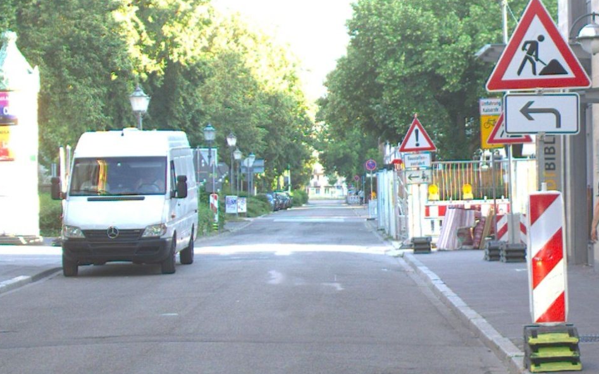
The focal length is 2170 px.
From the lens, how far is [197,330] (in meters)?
21.9

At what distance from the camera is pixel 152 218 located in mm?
36228

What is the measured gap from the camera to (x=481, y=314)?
1001 inches

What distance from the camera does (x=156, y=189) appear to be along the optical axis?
37979mm

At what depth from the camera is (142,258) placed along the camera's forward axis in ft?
121

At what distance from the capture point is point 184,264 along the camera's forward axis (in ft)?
120
